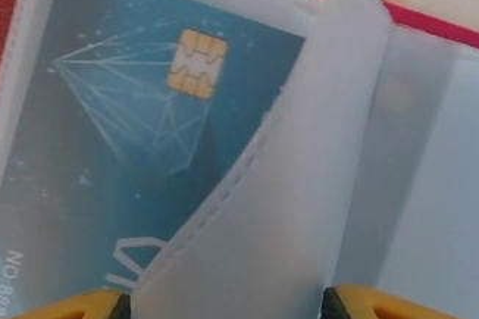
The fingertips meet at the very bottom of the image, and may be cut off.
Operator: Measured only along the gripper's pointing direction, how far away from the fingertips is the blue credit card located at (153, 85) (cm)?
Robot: 2.6 centimeters.
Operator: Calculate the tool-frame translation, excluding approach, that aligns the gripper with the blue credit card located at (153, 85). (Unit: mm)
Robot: 13 millimeters left; 29 millimeters up.
